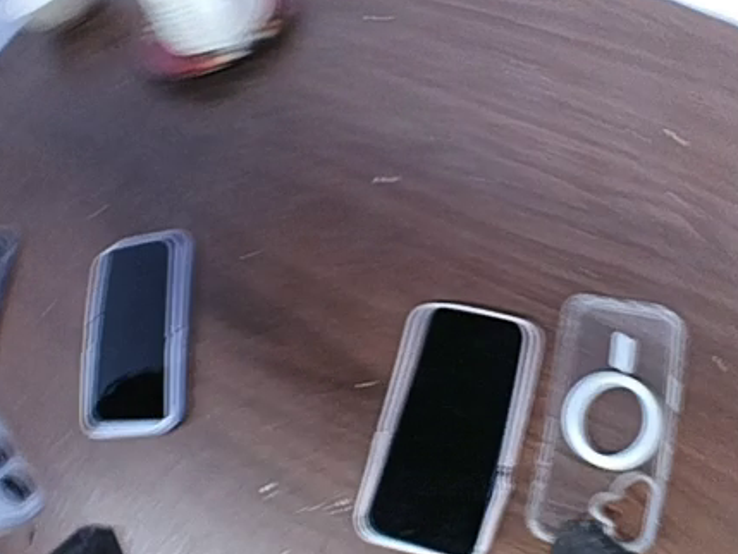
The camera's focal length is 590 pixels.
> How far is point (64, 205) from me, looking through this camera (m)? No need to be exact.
Maybe 0.48 m.
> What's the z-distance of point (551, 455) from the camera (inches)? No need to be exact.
About 13 in from the camera.
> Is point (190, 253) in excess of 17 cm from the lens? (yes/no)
Yes
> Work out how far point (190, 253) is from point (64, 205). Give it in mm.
Close to 155 mm.
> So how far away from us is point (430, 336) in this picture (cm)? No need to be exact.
Around 36 cm.
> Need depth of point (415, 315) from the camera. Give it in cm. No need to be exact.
Depth: 37 cm.
